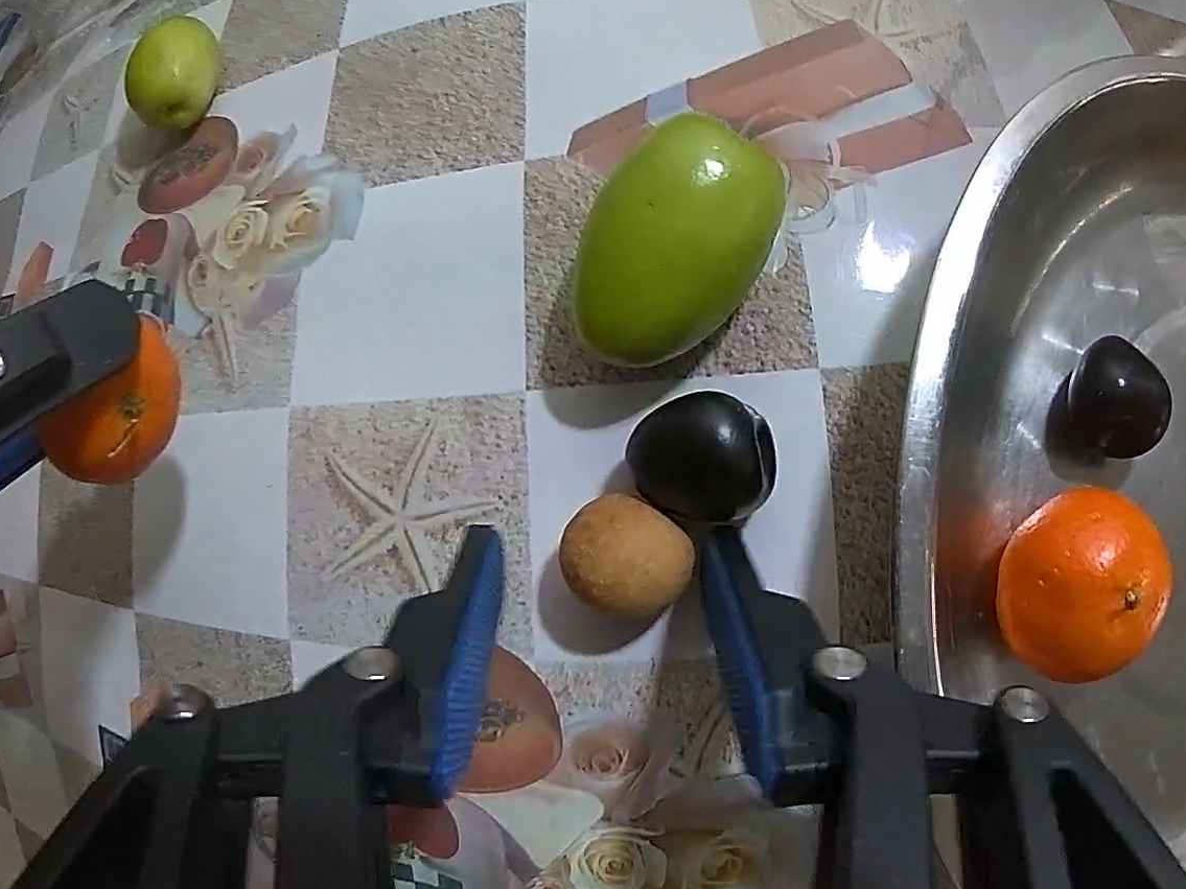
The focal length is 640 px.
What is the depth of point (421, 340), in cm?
15.6
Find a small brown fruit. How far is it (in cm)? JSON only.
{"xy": [627, 551], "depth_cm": 11.3}
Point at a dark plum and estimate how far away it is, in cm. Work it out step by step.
Pixel: (700, 454)
Edge pixels: (700, 391), (700, 527)
Span in pixels = 527 - 391 = 136 px
Actual span ~ 2.6 cm
Distance from the camera = focal length * actual span / span in pixels = 640 * 2.6 / 136 = 12.2 cm
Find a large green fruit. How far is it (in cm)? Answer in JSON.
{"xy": [677, 251], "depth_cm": 11.5}
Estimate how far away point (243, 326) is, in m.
0.168
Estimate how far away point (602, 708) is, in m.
0.128
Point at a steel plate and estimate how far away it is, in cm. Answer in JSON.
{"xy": [944, 330], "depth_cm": 10.2}
